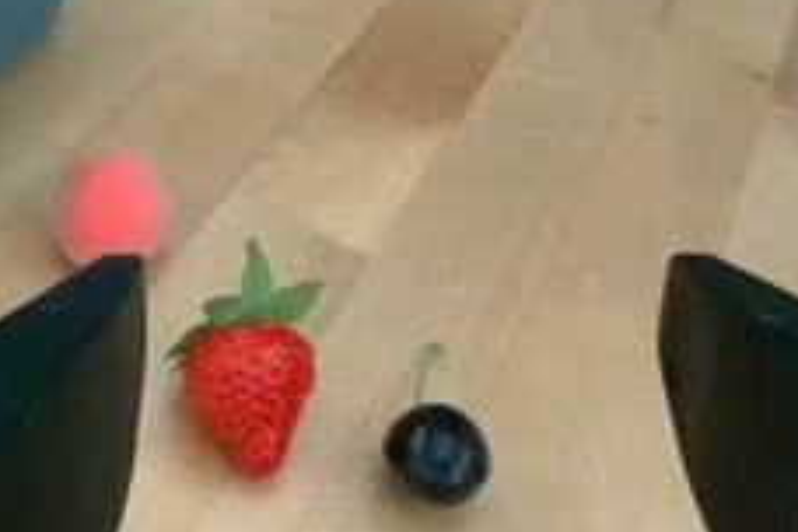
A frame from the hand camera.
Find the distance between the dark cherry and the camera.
Roughly 266 mm
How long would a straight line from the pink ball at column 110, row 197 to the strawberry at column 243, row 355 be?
Roughly 62 mm
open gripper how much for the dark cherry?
Roughly 24 mm
